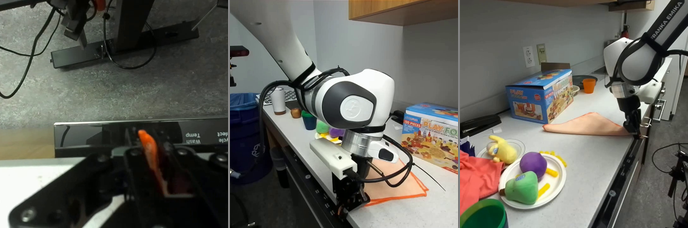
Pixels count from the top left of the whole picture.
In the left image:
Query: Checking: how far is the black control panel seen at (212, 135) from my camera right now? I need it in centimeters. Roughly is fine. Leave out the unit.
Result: 23
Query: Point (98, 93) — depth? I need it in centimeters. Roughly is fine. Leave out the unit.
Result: 106
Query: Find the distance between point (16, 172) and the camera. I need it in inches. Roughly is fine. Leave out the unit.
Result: 6
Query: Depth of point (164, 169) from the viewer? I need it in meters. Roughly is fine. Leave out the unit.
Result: 0.14
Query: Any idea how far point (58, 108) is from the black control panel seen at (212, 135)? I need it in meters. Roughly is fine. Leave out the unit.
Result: 0.91
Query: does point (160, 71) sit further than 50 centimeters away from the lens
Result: yes
